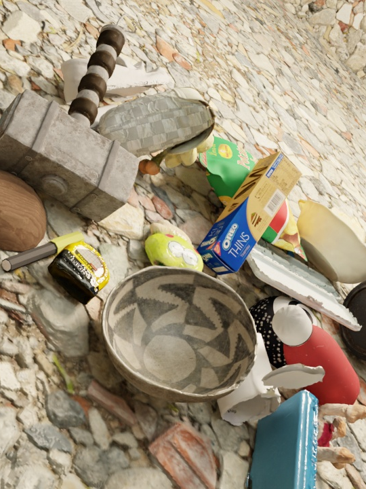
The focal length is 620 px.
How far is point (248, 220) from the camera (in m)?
0.925
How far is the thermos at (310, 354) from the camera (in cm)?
81.9
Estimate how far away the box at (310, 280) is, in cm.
99.9
